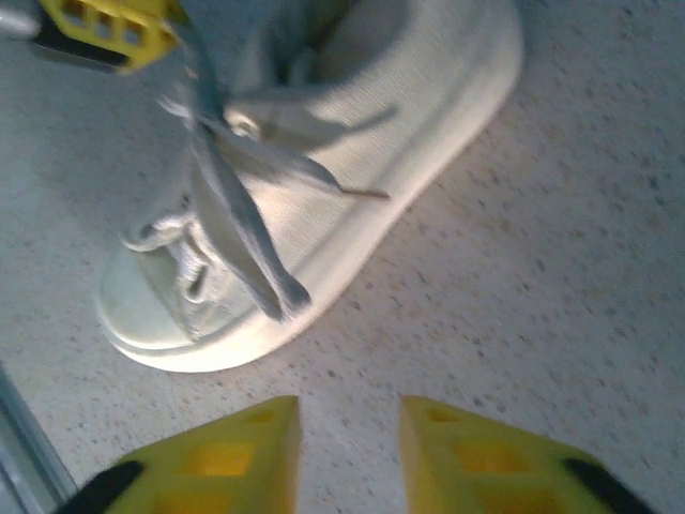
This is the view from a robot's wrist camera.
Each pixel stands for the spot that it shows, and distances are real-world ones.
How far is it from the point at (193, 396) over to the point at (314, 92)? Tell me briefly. Roughly 19.2 centimeters.
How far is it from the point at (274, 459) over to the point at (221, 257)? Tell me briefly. Roughly 8.9 centimeters.
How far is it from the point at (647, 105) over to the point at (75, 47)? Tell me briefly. Roughly 22.7 centimeters.
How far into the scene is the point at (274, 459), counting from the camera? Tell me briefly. Approximately 6.5 centimeters.
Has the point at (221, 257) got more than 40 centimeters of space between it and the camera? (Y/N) N.
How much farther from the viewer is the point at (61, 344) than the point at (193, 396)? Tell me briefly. Looks like 4.7 centimeters.
